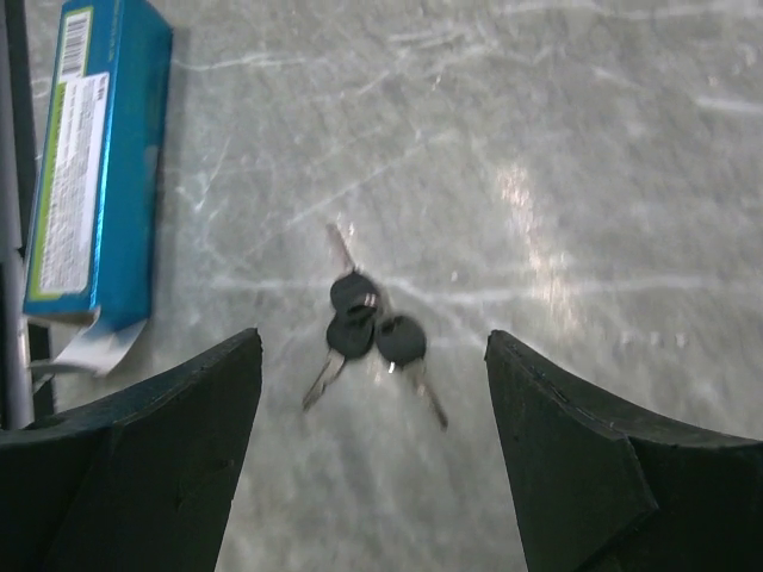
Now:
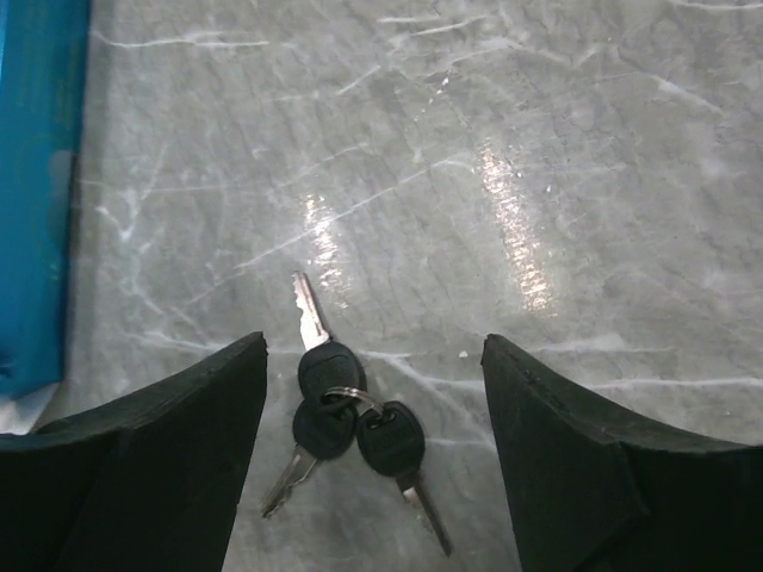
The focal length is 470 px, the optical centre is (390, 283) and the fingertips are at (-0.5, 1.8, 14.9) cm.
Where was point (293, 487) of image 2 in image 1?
[327, 384]
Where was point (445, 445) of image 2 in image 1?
[442, 343]
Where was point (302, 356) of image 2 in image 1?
[332, 285]
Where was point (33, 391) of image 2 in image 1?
[129, 325]
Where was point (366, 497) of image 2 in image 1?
[383, 386]
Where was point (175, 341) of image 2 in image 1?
[236, 282]
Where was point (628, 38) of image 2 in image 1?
[572, 41]
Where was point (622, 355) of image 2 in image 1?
[573, 268]
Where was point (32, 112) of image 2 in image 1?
[133, 117]
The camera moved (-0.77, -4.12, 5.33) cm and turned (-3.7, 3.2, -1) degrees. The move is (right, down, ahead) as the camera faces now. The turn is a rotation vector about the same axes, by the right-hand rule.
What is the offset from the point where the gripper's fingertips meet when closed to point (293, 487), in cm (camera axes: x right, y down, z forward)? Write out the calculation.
Match in image 1: (327, 384)
Lens distortion: small
Corrected for the turn = (327, 384) rotated by (3.7, -3.2, 1) degrees = (299, 352)
Disparity in y = 352 - 487 = -135 px
Pixels from centre = 352 - 283 = 69 px
Depth = (focal length · move down - pixels from centre · move ahead) / disparity = (470 · (-4.12) - 69 · 5.33) / (-135) = (-1936.4 - 367.77) / (-135) = -2304.17 / (-135) = 17.1 cm
Right of the camera = (x - centre x) · depth / focal length = (293 - 390) · 17.1 / 470 = -3.5 cm
Down from the camera = (y - centre y) · depth / focal length = (487 - 283) · 17.1 / 470 = 7.4 cm
From the fingertips = (right, down, depth) - fingertips = (-3.5, 7.4, 17.1) - (-0.5, 1.8, 14.9) = (-3.0, 5.6, 2.2) cm
Would closing now pinch that exact spot? no
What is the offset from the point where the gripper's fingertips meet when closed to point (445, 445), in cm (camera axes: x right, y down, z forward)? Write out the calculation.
Match in image 1: (442, 343)
Lens distortion: small
Corrected for the turn = (442, 343) rotated by (3.7, -3.2, 1) degrees = (415, 313)
Disparity in y = 313 - 445 = -132 px
Pixels from centre = 313 - 283 = 30 px
Depth = (focal length · move down - pixels from centre · move ahead) / disparity = (470 · (-4.12) - 30 · 5.33) / (-132) = (-1936.4 - 159.9) / (-132) = -2096.3 / (-132) = 15.9 cm
Right of the camera = (x - centre x) · depth / focal length = (445 - 390) · 15.9 / 470 = 1.9 cm
Down from the camera = (y - centre y) · depth / focal length = (445 - 283) · 15.9 / 470 = 5.5 cm
From the fingertips = (right, down, depth) - fingertips = (1.9, 5.5, 15.9) - (-0.5, 1.8, 14.9) = (2.4, 3.7, 1.0) cm
Would closing now pinch that exact spot? no
